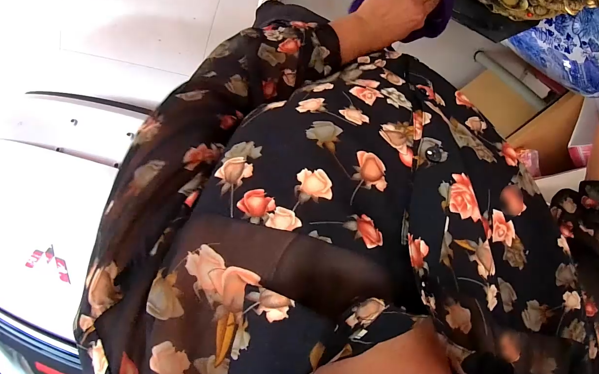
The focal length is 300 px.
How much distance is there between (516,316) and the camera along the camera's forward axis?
0.490 ft

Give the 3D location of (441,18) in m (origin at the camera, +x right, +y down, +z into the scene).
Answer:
(0.198, -0.242, 0.352)

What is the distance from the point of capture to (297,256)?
15.1 cm

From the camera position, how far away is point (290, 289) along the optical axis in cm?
14.6

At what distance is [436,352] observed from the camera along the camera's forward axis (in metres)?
0.139

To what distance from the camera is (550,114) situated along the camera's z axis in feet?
2.310

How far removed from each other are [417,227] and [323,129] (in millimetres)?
83

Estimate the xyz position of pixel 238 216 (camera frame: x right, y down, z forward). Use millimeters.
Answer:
(-32, 16, 156)

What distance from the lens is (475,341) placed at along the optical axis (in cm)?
13.5

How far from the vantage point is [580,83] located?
0.419m

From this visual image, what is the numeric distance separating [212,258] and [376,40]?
34.0 centimetres

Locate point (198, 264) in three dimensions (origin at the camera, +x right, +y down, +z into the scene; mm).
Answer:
(-50, 39, 141)

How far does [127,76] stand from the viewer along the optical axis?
1.297 metres

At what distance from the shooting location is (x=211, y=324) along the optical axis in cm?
13.1
